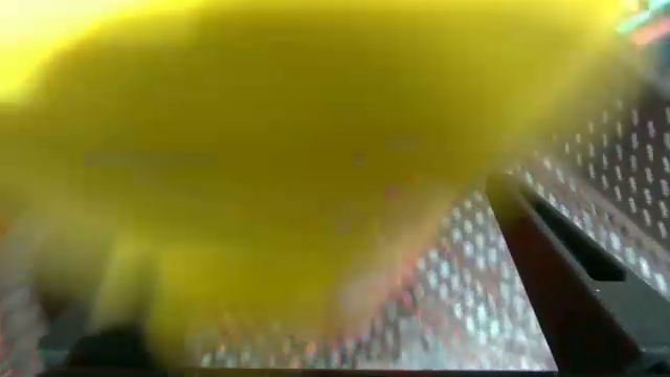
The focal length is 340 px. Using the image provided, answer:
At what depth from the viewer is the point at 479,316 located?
0.743ft
